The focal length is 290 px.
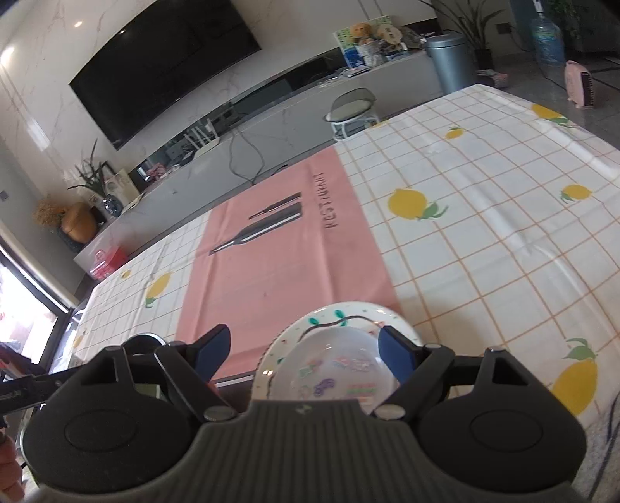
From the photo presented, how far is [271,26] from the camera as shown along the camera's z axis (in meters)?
1.330

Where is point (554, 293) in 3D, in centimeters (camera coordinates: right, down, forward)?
(20.9, 2.7, 17.6)

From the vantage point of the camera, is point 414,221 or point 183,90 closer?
point 414,221

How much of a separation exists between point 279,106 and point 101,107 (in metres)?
1.240

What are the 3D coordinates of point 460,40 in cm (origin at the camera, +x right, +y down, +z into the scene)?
(81.8, -116.6, 103.6)

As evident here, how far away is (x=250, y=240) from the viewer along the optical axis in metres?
0.442

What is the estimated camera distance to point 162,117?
162.7 centimetres

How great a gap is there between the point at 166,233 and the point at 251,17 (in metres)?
1.561

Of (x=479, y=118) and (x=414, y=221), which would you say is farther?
(x=479, y=118)

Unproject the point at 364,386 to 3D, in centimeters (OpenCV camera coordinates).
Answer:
(4.3, 9.3, 19.8)

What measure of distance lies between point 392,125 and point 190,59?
1.532 metres

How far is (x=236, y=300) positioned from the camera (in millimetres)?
359

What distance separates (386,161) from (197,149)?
1.664 meters

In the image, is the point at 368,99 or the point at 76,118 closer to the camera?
the point at 368,99

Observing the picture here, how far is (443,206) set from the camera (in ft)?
1.000

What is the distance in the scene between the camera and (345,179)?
43.9 cm

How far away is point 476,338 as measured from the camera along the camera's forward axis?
194mm

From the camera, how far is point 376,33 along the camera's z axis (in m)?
1.343

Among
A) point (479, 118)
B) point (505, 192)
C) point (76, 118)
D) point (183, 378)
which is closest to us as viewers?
point (183, 378)

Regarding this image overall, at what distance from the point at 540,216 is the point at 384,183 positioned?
0.215 meters

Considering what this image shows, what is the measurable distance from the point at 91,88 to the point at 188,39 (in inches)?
29.96

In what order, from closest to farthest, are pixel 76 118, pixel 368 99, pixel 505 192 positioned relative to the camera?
pixel 505 192 < pixel 368 99 < pixel 76 118

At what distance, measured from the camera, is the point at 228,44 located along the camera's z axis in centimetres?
131.5
